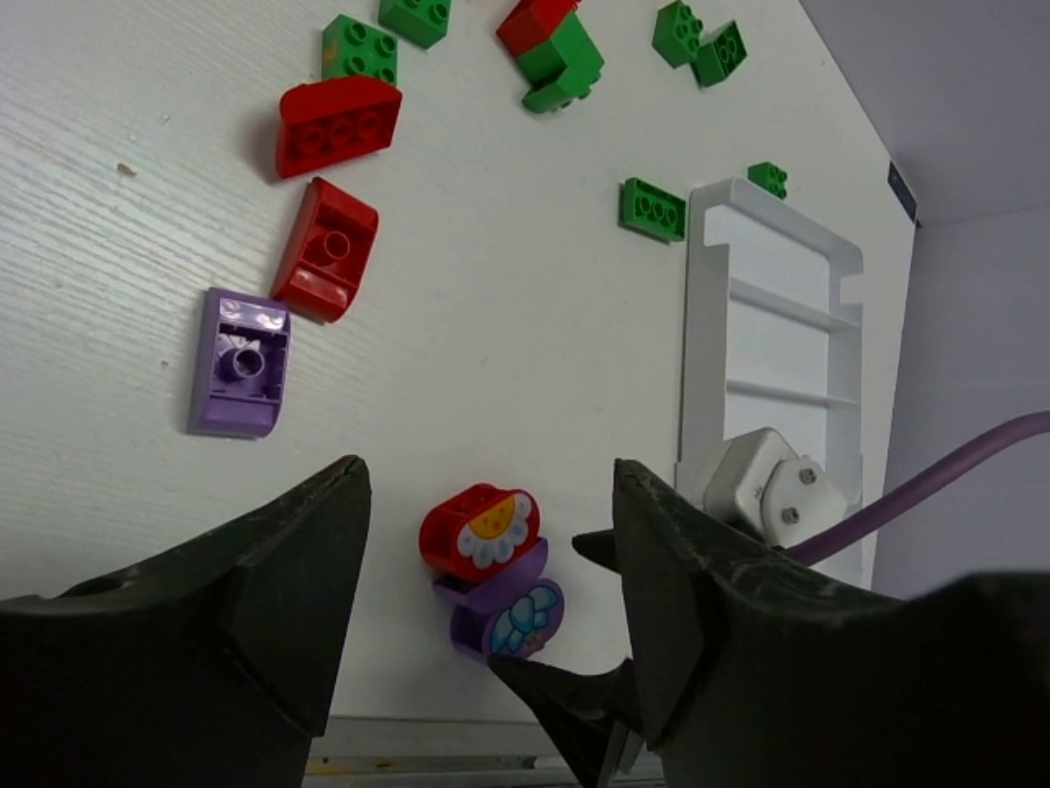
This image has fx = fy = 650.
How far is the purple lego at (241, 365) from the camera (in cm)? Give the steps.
True span ~ 6.1 cm
Opposite edges: (232, 436), (250, 296)
Apparent span = sqrt((250 - 232)**2 + (436 - 296)**2) = 141 px
Distance = focal length * true span / apparent span = 650 * 6.1 / 141 = 28.1 cm
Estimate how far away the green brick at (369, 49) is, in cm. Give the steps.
True span ~ 3.4 cm
Opposite edges: (324, 45), (396, 52)
Apparent span = sqrt((396 - 324)**2 + (52 - 45)**2) = 72 px
Distance = focal length * true span / apparent span = 650 * 3.4 / 72 = 30.7 cm
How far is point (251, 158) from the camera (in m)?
0.294
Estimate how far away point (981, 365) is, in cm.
82.1
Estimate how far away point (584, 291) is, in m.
0.441
